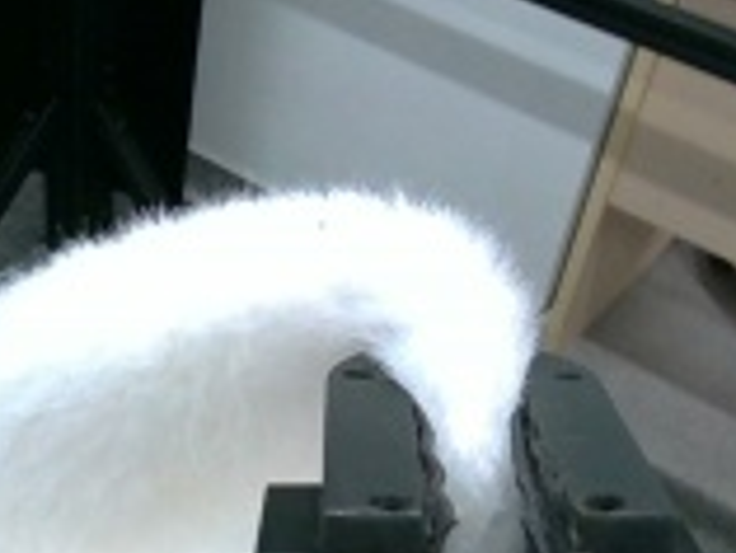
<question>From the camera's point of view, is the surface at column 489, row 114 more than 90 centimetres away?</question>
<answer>yep</answer>
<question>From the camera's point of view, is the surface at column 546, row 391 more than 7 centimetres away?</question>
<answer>yep</answer>
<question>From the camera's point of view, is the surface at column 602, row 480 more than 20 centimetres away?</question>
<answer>nope</answer>
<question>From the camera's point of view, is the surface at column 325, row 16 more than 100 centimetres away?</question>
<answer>yep</answer>
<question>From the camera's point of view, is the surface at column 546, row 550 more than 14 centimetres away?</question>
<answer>nope</answer>
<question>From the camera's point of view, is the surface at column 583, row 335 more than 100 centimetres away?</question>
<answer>yep</answer>
